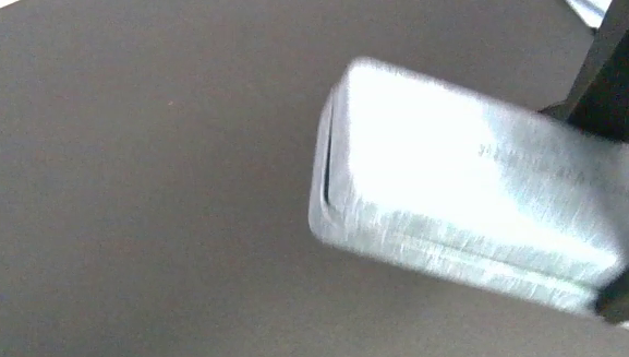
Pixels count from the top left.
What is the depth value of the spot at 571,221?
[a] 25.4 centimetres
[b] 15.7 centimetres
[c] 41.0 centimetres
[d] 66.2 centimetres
[b] 15.7 centimetres
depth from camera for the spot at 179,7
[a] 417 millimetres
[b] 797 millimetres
[a] 417 millimetres
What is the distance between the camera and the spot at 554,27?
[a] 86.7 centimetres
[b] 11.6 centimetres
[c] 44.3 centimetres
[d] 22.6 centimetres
[c] 44.3 centimetres
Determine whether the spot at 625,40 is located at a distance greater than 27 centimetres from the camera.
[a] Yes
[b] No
[b] No
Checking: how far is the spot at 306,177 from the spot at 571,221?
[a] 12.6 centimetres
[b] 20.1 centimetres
[b] 20.1 centimetres
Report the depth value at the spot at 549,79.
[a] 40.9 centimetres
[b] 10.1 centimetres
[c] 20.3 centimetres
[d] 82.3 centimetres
[a] 40.9 centimetres
